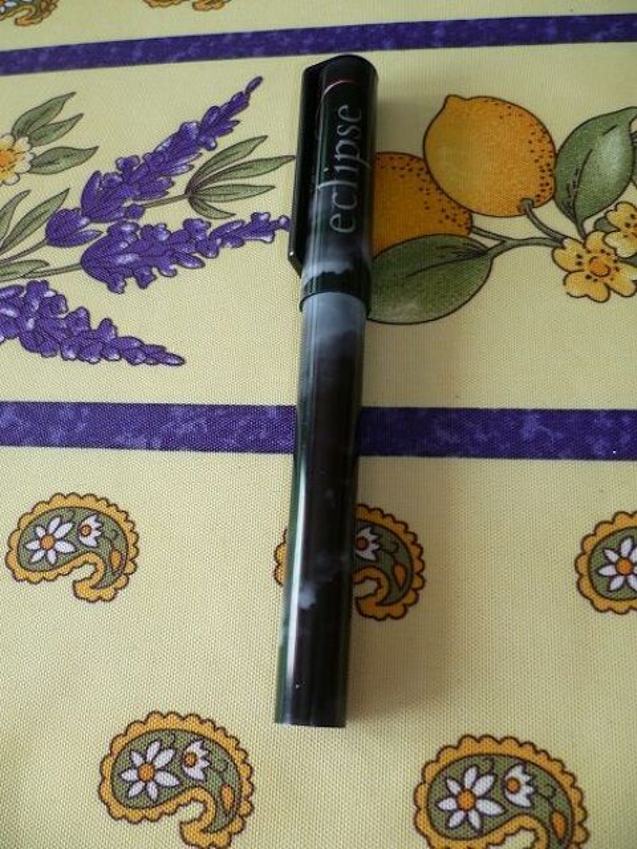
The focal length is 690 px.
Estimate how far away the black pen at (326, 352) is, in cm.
13.2
